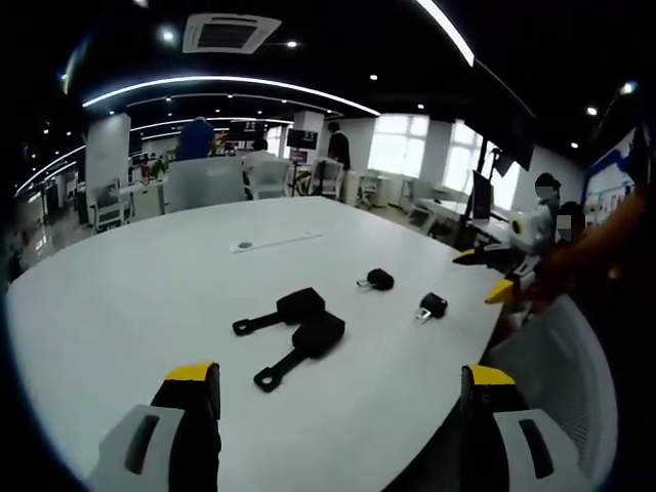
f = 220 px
please estimate depth for point x=392, y=232
Measure in mm.

851 mm.

Estimate the distance from the camera to point x=202, y=163. Measure in mm.

917 mm.

what's the real distance point x=173, y=219 to point x=336, y=365
Measure in mm.

891 mm.

What's the distance between point x=390, y=319 and point x=464, y=130? Measure in mm.

4746 mm.

So how far away from us is point x=464, y=130 in this picture? Measure in mm.

3258 mm.

